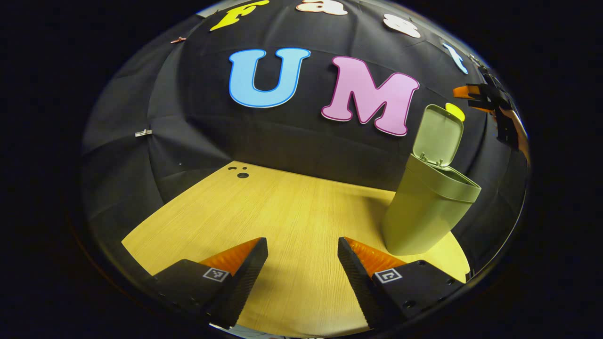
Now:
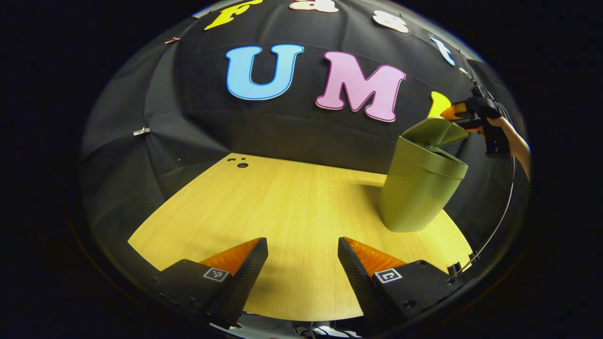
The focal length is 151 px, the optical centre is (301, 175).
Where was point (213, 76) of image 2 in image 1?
[216, 80]
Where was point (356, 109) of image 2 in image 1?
[365, 122]
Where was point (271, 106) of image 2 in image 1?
[274, 115]
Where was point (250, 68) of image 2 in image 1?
[253, 73]
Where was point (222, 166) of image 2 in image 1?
[223, 174]
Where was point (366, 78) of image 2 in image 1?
[377, 87]
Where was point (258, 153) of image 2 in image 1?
[260, 163]
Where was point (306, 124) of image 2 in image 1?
[311, 135]
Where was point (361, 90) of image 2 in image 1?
[371, 100]
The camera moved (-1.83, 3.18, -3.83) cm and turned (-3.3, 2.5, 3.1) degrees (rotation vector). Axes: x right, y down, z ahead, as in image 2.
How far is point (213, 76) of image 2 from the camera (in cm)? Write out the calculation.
Match in image 1: (216, 80)
Lens distortion: too large to triangulate
Depth by eye ≈ 44.1 cm
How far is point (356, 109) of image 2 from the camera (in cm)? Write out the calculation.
Match in image 1: (365, 122)
Lens distortion: too large to triangulate
Depth by eye ≈ 53.8 cm
